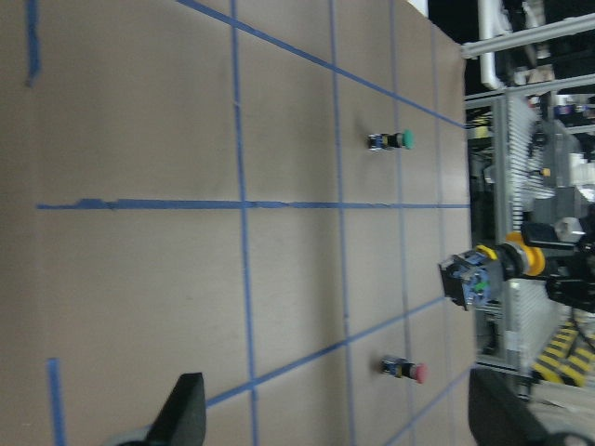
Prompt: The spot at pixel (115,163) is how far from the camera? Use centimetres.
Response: Looking through the camera, the spot at pixel (115,163) is about 43.9 centimetres away.

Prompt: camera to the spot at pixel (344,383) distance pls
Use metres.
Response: Along the camera's viewing axis, the spot at pixel (344,383) is 0.768 metres out.

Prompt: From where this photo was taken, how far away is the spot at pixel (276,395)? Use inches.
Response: The distance between the lens and the spot at pixel (276,395) is 24.8 inches.

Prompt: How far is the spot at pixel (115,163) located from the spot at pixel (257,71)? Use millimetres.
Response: Taking depth into account, the spot at pixel (115,163) and the spot at pixel (257,71) are 254 millimetres apart.

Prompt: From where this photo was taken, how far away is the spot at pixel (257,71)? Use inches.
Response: From the viewpoint of this photo, the spot at pixel (257,71) is 23.5 inches away.

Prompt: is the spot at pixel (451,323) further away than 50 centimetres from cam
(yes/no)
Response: yes

